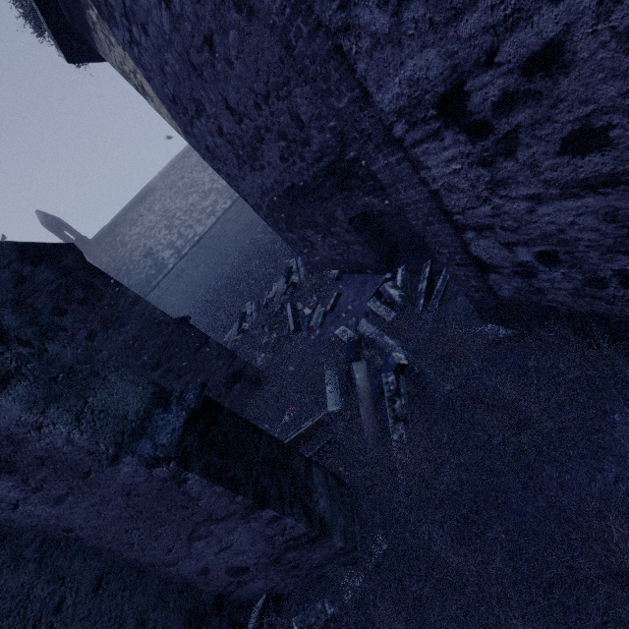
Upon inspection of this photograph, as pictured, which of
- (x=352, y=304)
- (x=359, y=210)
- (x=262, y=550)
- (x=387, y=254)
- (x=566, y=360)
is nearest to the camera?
(x=262, y=550)

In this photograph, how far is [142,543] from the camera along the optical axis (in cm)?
237

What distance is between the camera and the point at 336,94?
2283 mm

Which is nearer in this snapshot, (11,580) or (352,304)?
(11,580)

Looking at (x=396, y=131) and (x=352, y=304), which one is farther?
(x=352, y=304)

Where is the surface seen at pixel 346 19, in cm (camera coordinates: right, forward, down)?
(18, 178, -167)

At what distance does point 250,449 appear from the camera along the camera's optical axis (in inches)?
97.9

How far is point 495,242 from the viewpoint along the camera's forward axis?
2414 mm

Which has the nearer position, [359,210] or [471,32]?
[471,32]

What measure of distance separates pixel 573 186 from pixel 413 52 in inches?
44.2

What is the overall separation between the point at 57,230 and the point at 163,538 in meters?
32.5

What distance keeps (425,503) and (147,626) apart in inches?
92.4

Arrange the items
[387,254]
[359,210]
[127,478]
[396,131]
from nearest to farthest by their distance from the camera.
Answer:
[127,478] < [396,131] < [359,210] < [387,254]

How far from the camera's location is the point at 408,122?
206cm

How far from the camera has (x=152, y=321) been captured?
502 cm

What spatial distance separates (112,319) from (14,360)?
3.21 metres

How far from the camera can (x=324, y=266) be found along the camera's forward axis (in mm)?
8125

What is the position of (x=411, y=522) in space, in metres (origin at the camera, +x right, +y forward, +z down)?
(0.78, 2.54, 1.68)

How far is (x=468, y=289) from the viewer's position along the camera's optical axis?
3.21m

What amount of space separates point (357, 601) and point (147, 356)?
165 inches

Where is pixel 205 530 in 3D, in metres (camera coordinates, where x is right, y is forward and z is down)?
(-0.81, 2.35, 1.61)

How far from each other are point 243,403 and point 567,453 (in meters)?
4.46

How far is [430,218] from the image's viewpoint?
8.86 feet
